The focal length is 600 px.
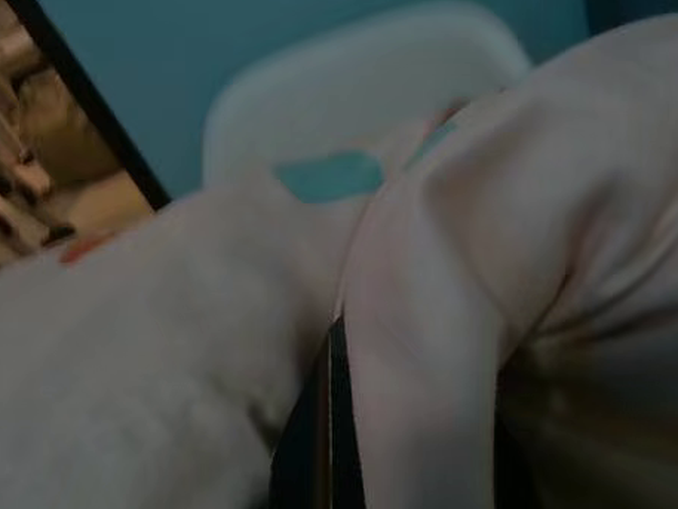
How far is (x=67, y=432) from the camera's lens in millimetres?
87

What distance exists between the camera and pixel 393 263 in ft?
0.261

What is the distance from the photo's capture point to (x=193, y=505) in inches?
2.96

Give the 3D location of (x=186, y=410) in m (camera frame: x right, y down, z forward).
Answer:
(-0.022, 0.022, 0.086)

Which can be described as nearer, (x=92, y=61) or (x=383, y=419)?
(x=383, y=419)

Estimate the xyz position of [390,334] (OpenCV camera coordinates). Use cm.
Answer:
(0.6, 1.0, 7.4)

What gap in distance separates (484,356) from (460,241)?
1.5 centimetres

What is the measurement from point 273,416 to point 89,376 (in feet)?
0.120

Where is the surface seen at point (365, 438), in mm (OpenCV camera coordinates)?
(3, 21, 68)

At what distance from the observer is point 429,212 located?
0.079 m

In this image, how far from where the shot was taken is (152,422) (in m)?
0.085

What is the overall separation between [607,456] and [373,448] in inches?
1.55

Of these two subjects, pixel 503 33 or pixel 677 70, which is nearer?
pixel 677 70

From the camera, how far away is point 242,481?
77 millimetres

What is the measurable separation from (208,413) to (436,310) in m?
0.036

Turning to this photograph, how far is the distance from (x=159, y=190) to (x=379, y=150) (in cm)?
49.5

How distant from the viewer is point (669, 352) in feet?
0.267

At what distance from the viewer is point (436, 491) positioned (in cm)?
6.4

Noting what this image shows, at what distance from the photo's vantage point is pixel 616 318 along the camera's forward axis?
84 mm

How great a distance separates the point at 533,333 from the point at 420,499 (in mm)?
33
